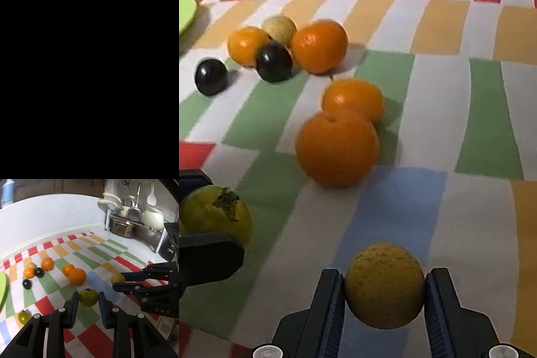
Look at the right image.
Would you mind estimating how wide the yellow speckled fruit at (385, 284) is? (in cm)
2.4
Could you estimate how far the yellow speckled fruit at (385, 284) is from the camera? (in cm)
10.8
